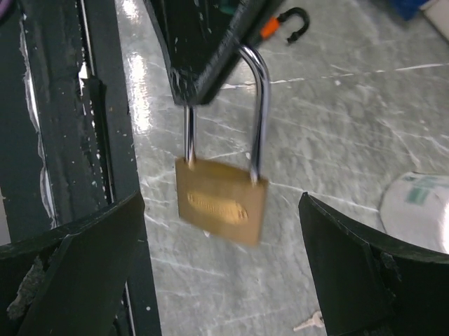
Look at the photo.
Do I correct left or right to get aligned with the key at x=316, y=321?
right
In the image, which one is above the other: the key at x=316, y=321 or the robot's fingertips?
the robot's fingertips
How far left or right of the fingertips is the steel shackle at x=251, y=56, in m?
right by 0.014 m
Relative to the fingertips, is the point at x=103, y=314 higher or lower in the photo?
lower
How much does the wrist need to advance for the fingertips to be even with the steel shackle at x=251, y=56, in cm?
approx. 2.9 cm
